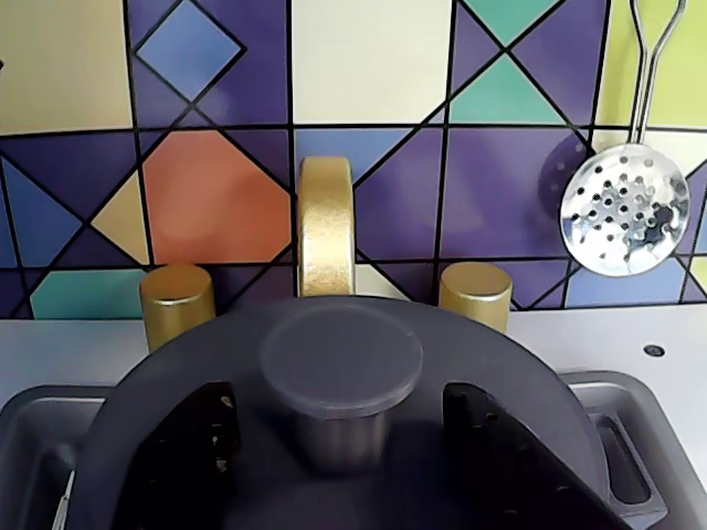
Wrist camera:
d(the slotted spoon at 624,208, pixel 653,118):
1.5 inches
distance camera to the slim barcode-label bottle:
not visible
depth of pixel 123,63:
9.4 inches
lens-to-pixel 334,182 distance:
8.0 inches
